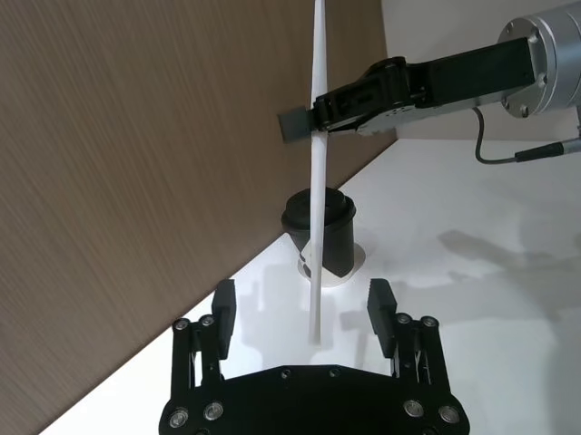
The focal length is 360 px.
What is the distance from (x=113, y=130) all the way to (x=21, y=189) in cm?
10.4

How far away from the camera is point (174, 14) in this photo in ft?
1.320

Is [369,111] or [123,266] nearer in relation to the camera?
[369,111]

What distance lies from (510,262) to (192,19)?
47.2cm

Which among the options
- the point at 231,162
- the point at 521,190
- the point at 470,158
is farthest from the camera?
the point at 470,158

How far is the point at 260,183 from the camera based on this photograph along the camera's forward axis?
1.787 ft

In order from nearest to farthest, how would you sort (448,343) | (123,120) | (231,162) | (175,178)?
1. (448,343)
2. (123,120)
3. (175,178)
4. (231,162)

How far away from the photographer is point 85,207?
1.208 ft

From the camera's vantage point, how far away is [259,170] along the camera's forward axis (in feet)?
1.768

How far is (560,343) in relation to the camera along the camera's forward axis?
318 millimetres

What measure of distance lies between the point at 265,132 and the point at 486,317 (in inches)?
14.69

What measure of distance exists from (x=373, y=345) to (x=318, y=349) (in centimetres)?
5.8

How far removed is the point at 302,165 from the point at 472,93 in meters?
0.422

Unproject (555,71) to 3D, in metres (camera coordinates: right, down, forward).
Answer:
(0.141, -0.079, 0.187)

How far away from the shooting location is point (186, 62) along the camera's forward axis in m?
0.423

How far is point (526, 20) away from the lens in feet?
0.638

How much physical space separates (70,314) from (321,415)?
0.354 meters

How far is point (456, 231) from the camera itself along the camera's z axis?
1.613 ft

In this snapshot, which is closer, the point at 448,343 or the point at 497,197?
the point at 448,343

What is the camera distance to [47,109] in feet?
1.082

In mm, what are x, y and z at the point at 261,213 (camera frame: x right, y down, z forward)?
(-43, -9, 557)

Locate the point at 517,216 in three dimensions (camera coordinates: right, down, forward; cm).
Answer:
(31.4, -0.4, 48.7)

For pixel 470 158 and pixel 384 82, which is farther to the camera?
pixel 470 158
